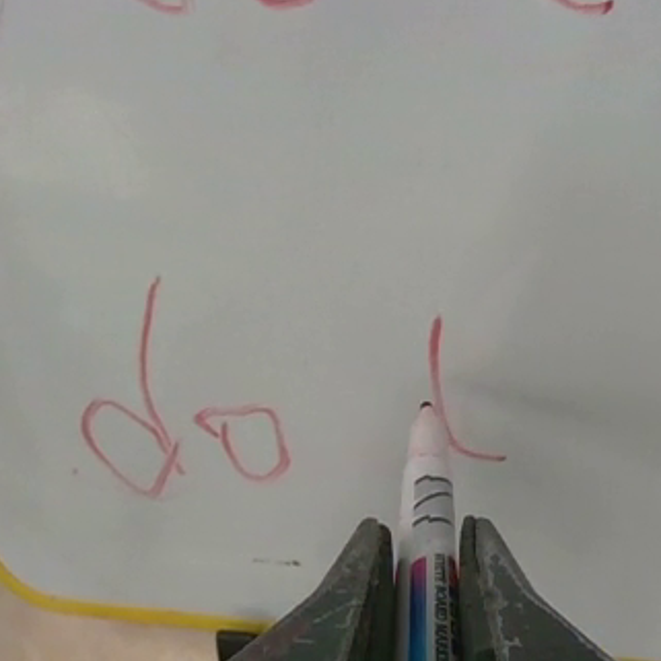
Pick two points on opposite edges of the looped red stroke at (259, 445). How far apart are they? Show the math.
Actual size ≈ 2.3 cm
Edge pixels: (225, 407), (283, 472)
Size in the image = √((283 - 225)² + (472 - 407)²) = 87 px
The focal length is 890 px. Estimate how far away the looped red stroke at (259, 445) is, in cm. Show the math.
Distance = focal length · actual size / size in the image = 890 · 2.3 / 87 = 23.5 cm
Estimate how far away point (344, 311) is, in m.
0.22
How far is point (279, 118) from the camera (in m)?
0.20
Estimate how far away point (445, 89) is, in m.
0.19
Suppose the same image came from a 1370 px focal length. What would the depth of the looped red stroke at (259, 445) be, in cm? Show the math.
Distance = focal length · actual size / size in the image = 1370 · 2.3 / 87 = 36.2 cm
